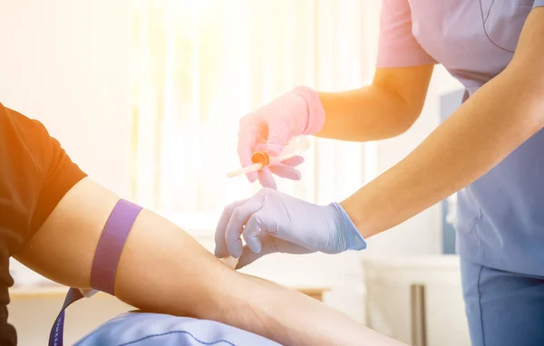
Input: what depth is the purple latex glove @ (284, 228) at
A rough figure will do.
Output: ~85 cm
